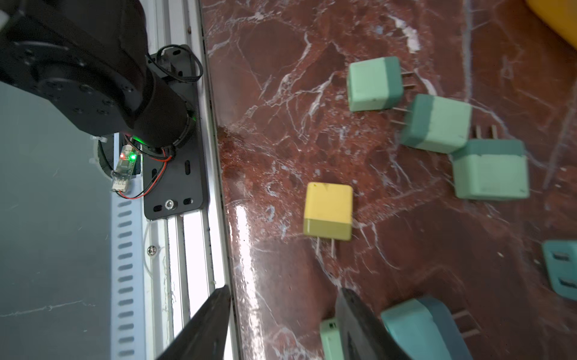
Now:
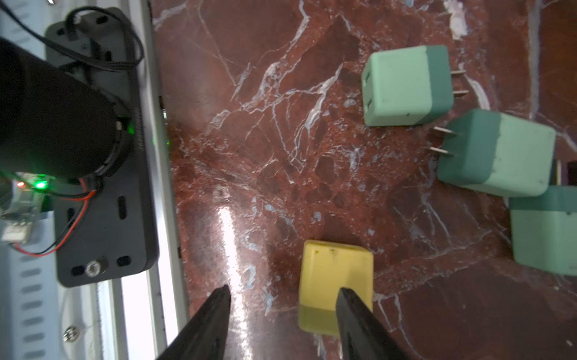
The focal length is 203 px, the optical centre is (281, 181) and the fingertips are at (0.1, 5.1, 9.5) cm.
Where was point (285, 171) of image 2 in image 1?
[294, 143]
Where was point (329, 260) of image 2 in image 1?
[323, 190]
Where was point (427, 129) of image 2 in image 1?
[392, 111]
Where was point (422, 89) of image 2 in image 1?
[382, 83]
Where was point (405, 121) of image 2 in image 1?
[374, 106]
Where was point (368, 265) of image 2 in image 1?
[348, 193]
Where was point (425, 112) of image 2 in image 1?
[385, 98]
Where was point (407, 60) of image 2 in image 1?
[372, 66]
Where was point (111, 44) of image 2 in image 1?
[182, 66]
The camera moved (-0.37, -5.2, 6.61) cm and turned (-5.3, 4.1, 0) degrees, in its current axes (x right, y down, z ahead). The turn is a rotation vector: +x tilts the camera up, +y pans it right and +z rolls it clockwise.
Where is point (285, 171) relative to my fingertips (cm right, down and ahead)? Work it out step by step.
Match in image 1: (294, 143)
Lens distortion: small
Without the rotation = (294, 143) rotated by (5.3, -4.1, 0) degrees = (280, 123)
Disparity in y = 123 - 171 = -48 px
Pixels from centre = 123 - 181 = -58 px
Depth = (focal length * move down - pixels from centre * move ahead) / disparity = (203 * (-5.2) - (-58) * 6.61) / (-48) = (-1055.6 - (-383.38)) / (-48) = -672.22 / (-48) = 14.0 cm
Right of the camera = (x - centre x) * depth / focal length = (285 - 281) * 14.0 / 203 = 0.3 cm
Down from the camera = (y - centre y) * depth / focal length = (171 - 181) * 14.0 / 203 = -0.7 cm
Offset = (right, down, depth) - fingertips = (0.3, -0.7, 14.0) - (0.1, 5.1, 9.5) = (0.2, -5.8, 4.5) cm
If I closed now, would that point be between the fingertips? no
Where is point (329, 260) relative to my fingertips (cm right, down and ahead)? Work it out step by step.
Match in image 1: (323, 190)
Lens distortion: small
Without the rotation = (323, 190) rotated by (5.3, -4.1, 0) degrees = (308, 171)
Disparity in y = 171 - 260 = -89 px
Pixels from centre = 171 - 181 = -10 px
Depth = (focal length * move down - pixels from centre * move ahead) / disparity = (203 * (-5.2) - (-10) * 6.61) / (-89) = (-1055.6 - (-66.1)) / (-89) = -989.5 / (-89) = 11.1 cm
Right of the camera ≈ 2.6 cm
Down from the camera ≈ 4.1 cm
Offset = (right, down, depth) - fingertips = (2.6, 4.1, 11.1) - (0.1, 5.1, 9.5) = (2.5, -1.0, 1.6) cm
If I closed now, would that point be between the fingertips? no
